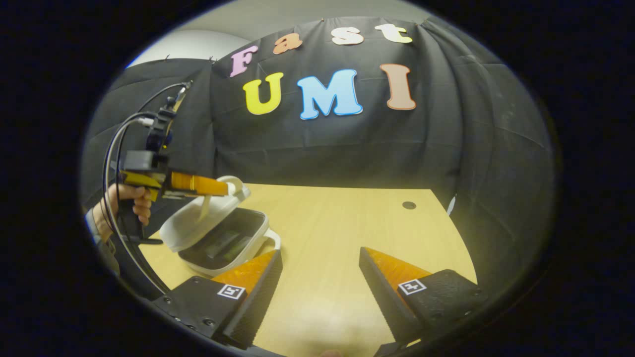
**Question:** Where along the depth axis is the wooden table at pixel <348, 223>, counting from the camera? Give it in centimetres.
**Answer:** Looks like 49.4 centimetres.

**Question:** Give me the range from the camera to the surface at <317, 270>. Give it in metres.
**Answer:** Roughly 0.334 metres from the viewpoint.

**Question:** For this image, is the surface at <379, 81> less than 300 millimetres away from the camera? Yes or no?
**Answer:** No

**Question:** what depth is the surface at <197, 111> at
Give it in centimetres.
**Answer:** The camera is 89.9 centimetres from the surface at <197, 111>.

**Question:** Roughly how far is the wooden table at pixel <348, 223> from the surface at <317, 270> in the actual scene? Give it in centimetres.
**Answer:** Around 20.8 centimetres, point to point.

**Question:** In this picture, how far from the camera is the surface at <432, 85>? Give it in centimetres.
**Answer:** 52.2 centimetres, roughly.

